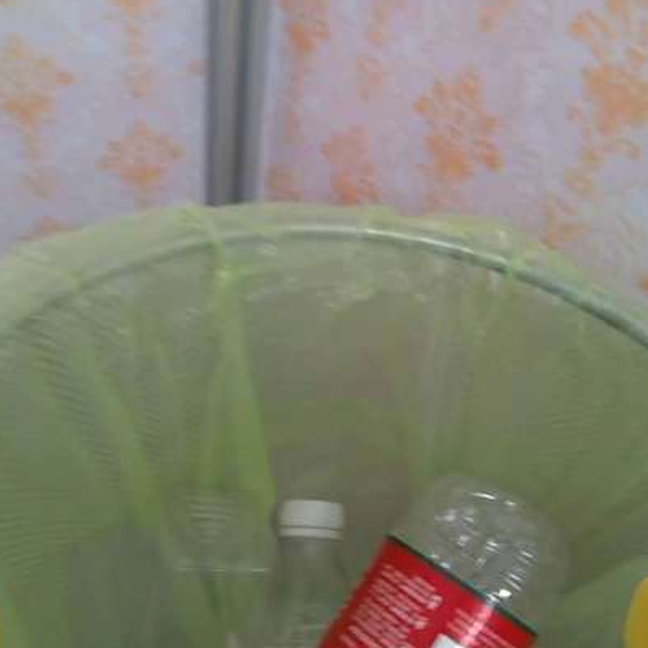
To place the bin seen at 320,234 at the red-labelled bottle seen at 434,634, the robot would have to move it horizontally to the right in the image.
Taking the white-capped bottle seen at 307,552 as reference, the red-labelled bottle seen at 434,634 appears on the right side in the photo.
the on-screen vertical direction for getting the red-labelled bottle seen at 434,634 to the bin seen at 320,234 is up
